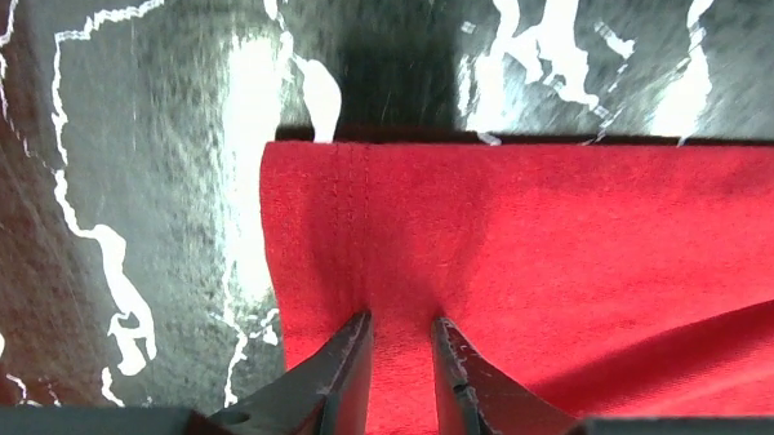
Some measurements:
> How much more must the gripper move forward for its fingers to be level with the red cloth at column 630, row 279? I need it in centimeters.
0.9 centimeters.
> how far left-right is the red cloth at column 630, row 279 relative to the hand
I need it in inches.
2.6 inches right.
